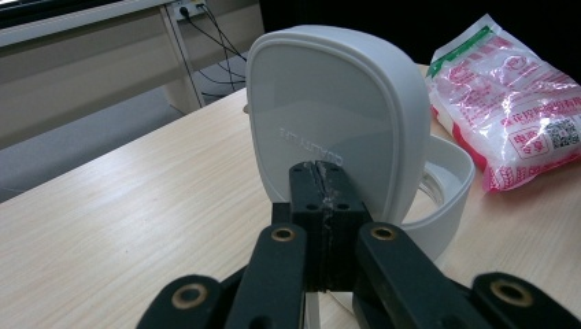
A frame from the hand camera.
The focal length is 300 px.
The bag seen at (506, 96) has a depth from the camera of 10.9 inches.
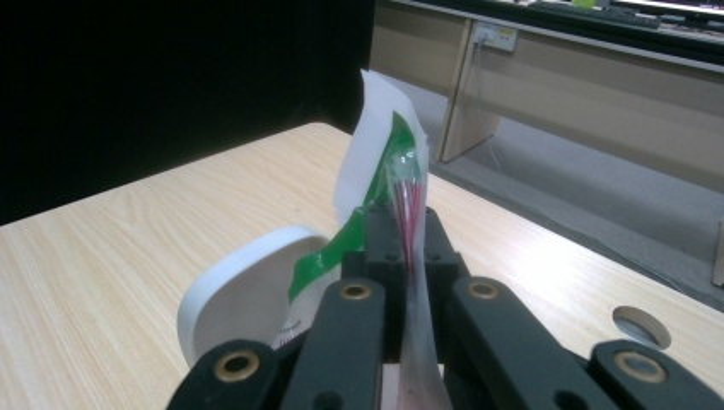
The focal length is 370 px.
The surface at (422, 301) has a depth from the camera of 3.0 inches.
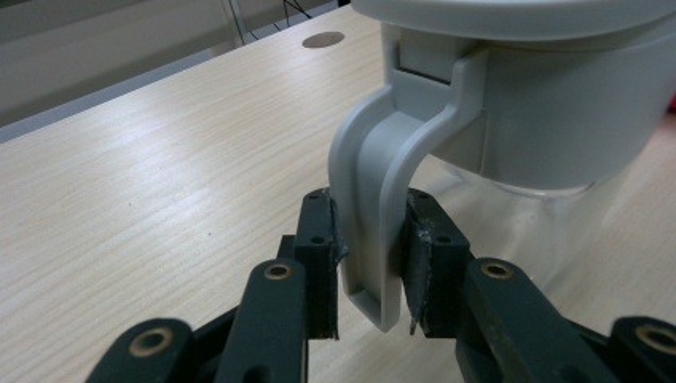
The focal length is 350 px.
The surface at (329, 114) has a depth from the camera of 10.7 inches.
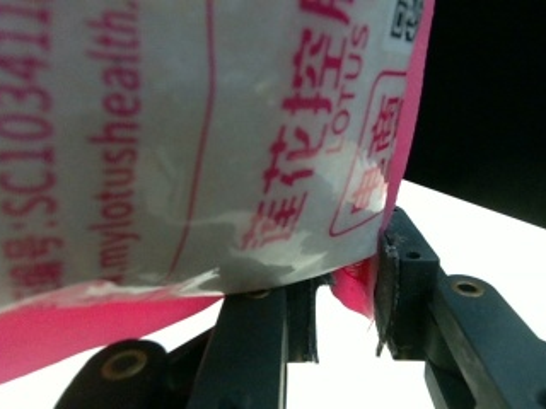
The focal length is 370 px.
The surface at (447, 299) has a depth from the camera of 2.6 inches.
